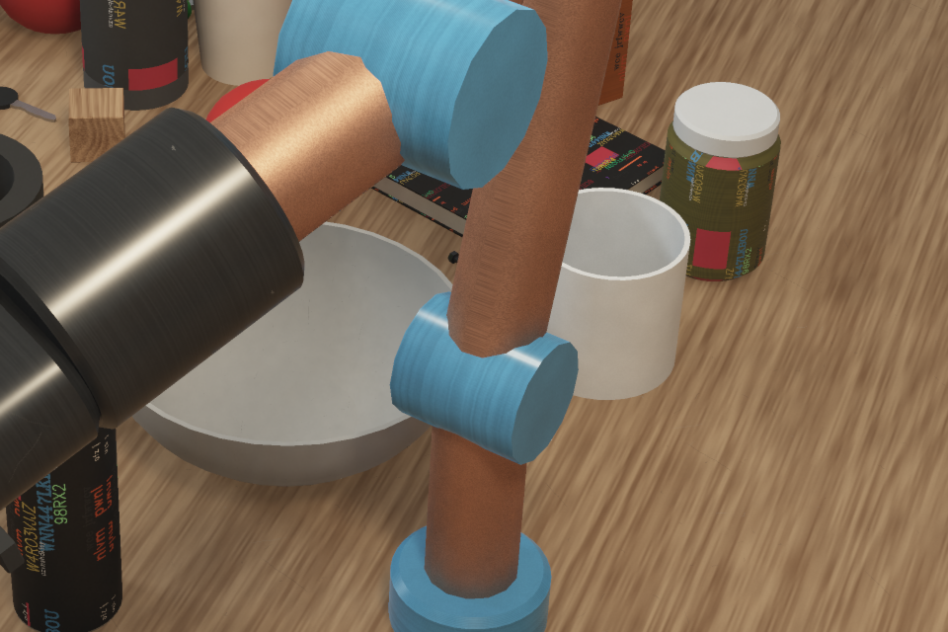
- Can you tell me which is farther away, point <21, 501> or the mug located at <621, 310>? Use a full sentence.
- Of point <21, 501> and the mug located at <621, 310>, the one farther from the camera is the mug located at <621, 310>.
- What's the depth of the cube located at <95, 121> in this frame, in m? Use a full sentence.
- The depth at the cube located at <95, 121> is 1.55 m.
- Point <811, 275> is how far from the camera, in m? Use a full sentence.
- From where the picture was taken, point <811, 275> is about 1.52 m away.
- Which has the larger depth value, point <25, 148> or point <116, 529>? Use a full sentence.
- Of point <25, 148> and point <116, 529>, the more remote from the camera is point <25, 148>.
- Guess how far the jar located at <722, 176> is from the lens. Answer in m. Use a full sentence.
- The distance from the camera to the jar located at <722, 176> comes out to 1.45 m.
- Please report the distance between the lens and point <260, 486>. Answer in m. Use a full sentence.
- The picture puts point <260, 486> at a depth of 1.34 m.
